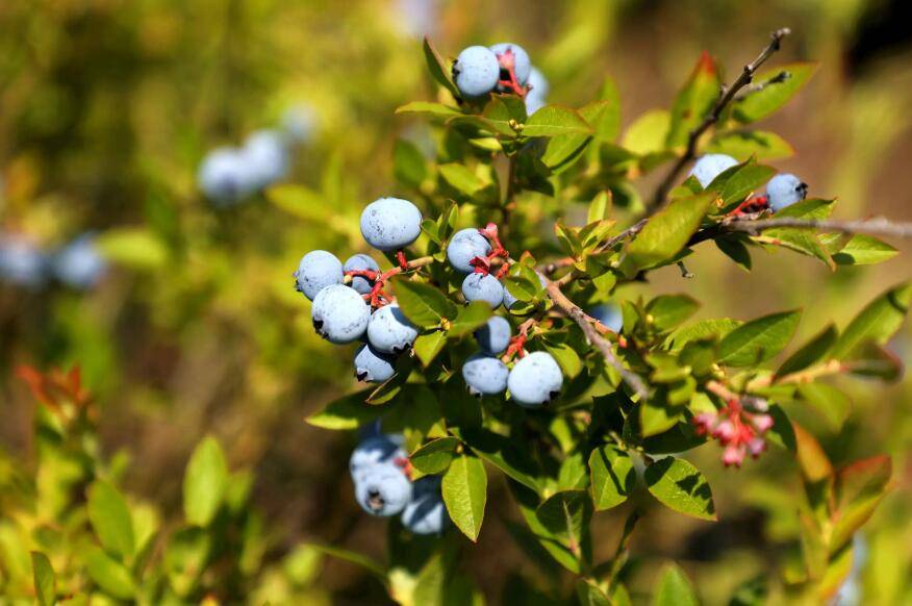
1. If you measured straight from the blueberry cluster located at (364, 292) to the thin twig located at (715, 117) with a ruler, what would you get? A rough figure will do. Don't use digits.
Seven centimetres.
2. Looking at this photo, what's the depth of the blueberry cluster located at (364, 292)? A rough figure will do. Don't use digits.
Eighteen centimetres.
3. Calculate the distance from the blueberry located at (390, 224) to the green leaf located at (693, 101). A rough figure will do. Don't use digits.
Seven centimetres.
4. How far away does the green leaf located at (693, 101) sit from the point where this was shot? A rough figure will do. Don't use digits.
Twenty-one centimetres.
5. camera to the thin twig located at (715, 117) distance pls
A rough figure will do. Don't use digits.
Twenty centimetres.
